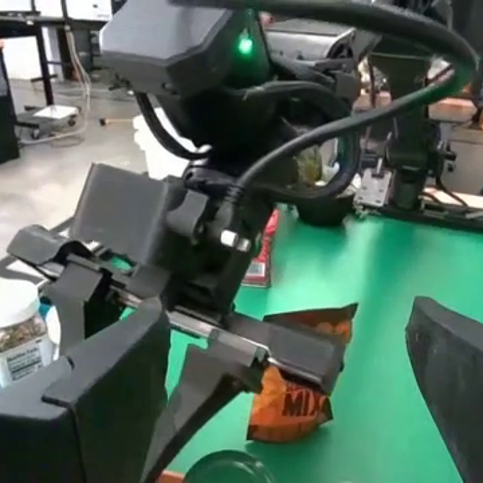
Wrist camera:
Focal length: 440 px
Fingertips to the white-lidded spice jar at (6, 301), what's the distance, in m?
0.294 m.
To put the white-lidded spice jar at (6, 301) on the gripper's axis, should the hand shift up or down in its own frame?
Down.
